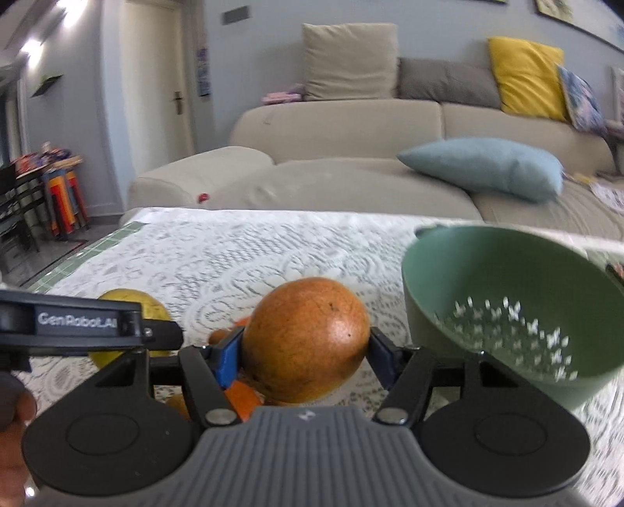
Question: How far back from the lens is point 482,125?
(1) 0.97 m
(2) 2.68 m
(3) 1.62 m
(4) 4.46 m
Answer: (1) 0.97 m

Question: How far back from the lens is point 369,144?
(1) 0.32 m
(2) 2.13 m
(3) 1.13 m
(4) 0.60 m
Answer: (3) 1.13 m

Question: How far back from the lens is point 168,146?
(1) 3.73 m
(2) 2.47 m
Answer: (2) 2.47 m

Question: How far back from the lens is point 177,237?
(1) 0.50 m
(2) 0.27 m
Answer: (1) 0.50 m

